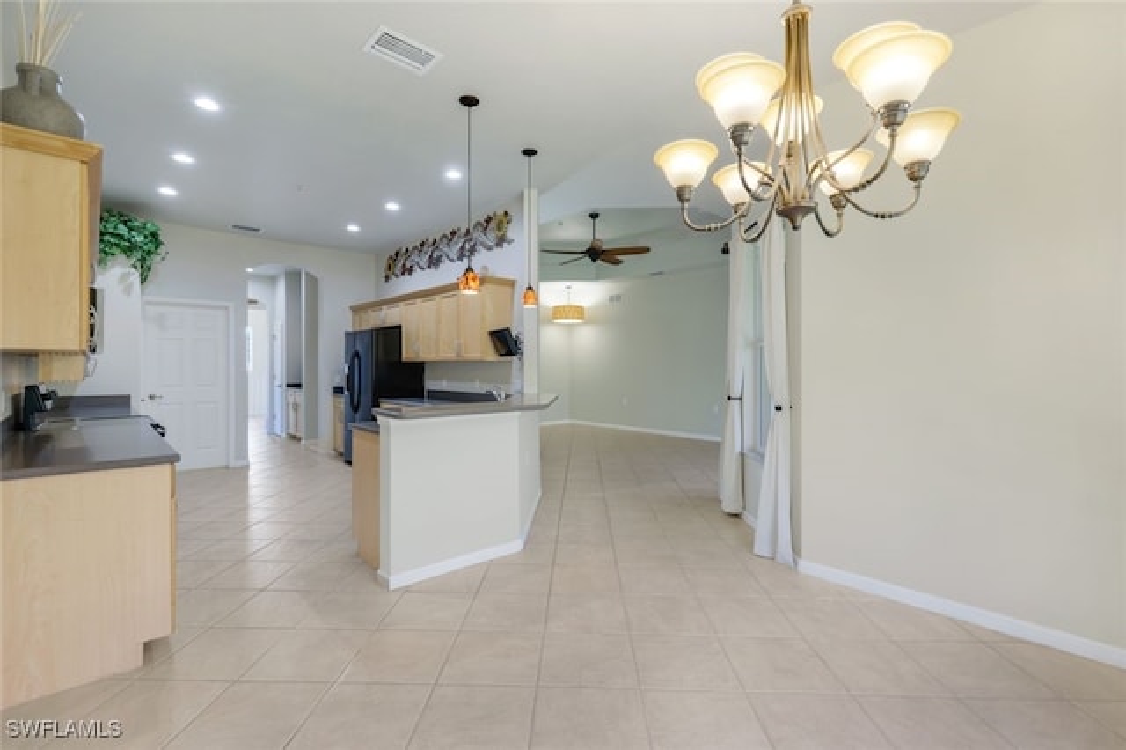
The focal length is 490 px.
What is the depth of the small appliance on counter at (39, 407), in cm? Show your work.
Endpoints: (37, 384), (37, 429)
Actual size: about 26.8 cm
Apparent size = 429 - 384 = 45 px
Depth = focal length * actual size / apparent size = 490 * 26.8 / 45 = 291.8 cm
